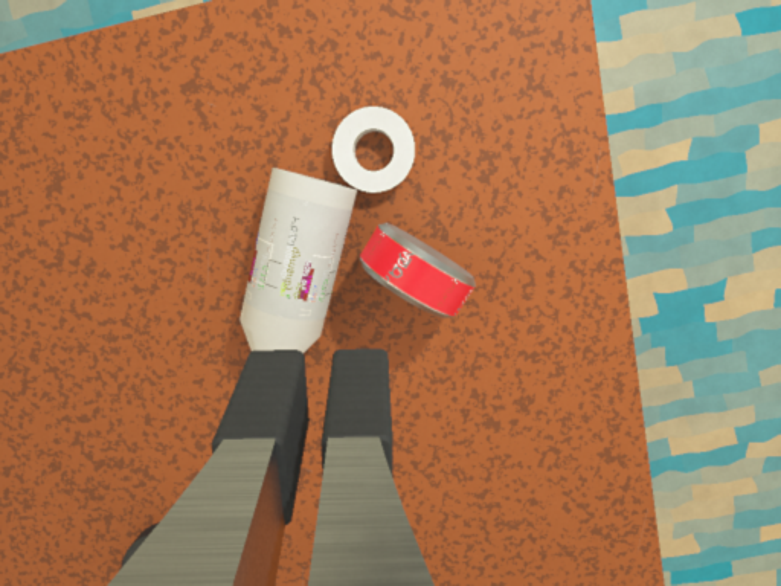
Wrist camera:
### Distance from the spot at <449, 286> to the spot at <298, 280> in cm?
10.8 centimeters

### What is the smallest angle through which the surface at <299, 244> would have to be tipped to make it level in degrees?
9 deg

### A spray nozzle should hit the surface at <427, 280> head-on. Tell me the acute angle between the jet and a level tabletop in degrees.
83 deg

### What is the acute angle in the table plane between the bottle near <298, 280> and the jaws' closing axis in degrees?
75 deg

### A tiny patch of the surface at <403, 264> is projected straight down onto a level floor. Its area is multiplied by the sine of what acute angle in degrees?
70 deg

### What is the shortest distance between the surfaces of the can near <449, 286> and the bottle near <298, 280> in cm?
1.6 centimeters

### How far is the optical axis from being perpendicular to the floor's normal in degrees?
79 deg

